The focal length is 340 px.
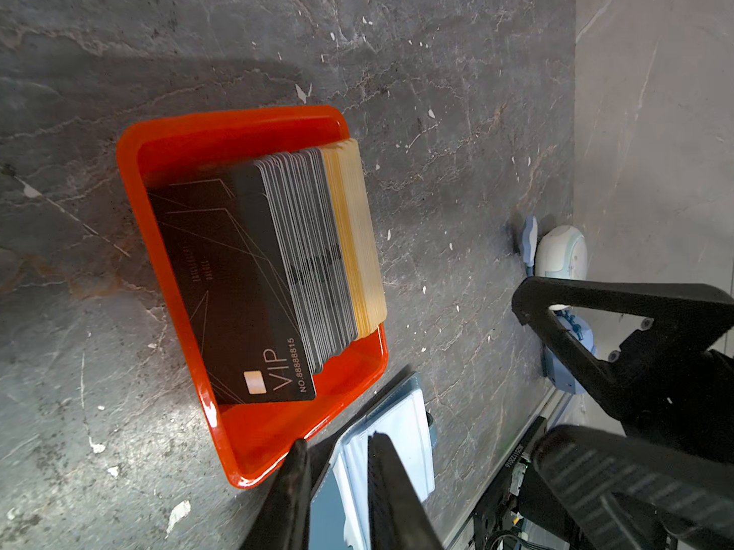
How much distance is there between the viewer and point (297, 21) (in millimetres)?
176

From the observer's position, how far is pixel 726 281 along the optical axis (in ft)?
1.695

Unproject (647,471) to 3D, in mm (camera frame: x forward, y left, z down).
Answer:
(81, -62, 41)

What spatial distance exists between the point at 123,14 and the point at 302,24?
0.089 metres

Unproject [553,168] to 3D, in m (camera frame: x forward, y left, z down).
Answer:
(0.483, -0.253, -0.138)

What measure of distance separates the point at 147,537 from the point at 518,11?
50.5 centimetres

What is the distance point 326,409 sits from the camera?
0.543 ft

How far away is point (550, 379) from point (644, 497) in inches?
19.55

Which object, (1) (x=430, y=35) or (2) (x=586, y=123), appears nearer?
(1) (x=430, y=35)

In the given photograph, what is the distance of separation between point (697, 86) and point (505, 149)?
1.117 feet

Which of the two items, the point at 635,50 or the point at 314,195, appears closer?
the point at 314,195

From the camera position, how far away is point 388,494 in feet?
0.255

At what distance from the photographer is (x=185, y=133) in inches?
4.16

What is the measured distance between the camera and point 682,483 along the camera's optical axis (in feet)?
0.260

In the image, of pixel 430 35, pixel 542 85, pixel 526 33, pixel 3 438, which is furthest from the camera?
pixel 542 85

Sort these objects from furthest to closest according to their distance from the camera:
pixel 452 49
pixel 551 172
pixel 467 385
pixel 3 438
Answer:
pixel 551 172 > pixel 467 385 > pixel 452 49 > pixel 3 438

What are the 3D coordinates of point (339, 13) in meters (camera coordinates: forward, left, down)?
(0.197, 0.017, -0.146)

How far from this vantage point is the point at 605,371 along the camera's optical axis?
16.9 centimetres

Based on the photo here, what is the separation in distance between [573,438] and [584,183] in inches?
24.53

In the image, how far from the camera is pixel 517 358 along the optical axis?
446mm

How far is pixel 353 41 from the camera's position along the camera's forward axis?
0.675ft

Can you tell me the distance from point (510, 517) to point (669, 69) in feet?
1.977

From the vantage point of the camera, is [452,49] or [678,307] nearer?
[678,307]
